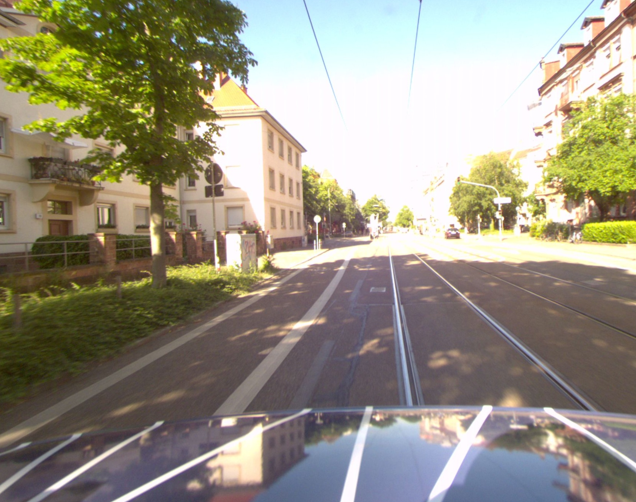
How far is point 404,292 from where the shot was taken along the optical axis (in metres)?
9.32

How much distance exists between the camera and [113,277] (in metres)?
12.2

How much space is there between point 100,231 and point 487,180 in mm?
47234

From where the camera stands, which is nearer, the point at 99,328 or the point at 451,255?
the point at 99,328

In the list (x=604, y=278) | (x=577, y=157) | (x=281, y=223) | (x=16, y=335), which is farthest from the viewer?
(x=281, y=223)

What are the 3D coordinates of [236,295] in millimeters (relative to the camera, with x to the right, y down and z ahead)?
(-2021, 1131, 9650)

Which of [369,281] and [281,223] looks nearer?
[369,281]

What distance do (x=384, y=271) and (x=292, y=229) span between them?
19.7 meters

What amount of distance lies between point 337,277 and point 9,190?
13.5 m

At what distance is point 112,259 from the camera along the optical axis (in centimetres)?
1227

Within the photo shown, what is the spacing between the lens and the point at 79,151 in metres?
18.6

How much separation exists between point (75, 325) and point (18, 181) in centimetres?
1406

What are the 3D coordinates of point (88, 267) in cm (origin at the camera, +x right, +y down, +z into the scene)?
(-683, 47, 1193)

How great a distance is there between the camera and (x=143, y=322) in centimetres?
623

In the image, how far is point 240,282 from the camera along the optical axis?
10.9 meters

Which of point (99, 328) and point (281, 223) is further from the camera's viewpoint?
point (281, 223)

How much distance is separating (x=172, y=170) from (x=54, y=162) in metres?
11.4

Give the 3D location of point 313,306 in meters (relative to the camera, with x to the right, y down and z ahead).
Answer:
(-0.01, 1.24, 8.01)

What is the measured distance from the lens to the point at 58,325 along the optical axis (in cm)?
537

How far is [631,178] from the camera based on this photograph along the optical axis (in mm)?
15451

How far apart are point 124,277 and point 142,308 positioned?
689cm

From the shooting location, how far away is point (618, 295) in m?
7.11

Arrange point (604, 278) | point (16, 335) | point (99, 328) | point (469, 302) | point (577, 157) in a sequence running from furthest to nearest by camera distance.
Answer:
point (577, 157) → point (604, 278) → point (469, 302) → point (99, 328) → point (16, 335)
